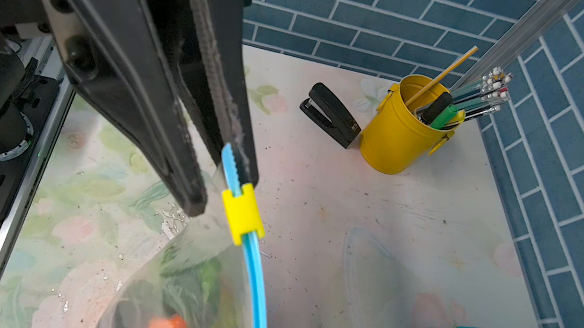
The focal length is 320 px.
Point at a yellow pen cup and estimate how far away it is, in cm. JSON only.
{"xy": [398, 138], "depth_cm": 46.1}
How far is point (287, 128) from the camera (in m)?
0.52
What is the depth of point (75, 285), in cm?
35.7
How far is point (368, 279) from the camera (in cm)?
43.9
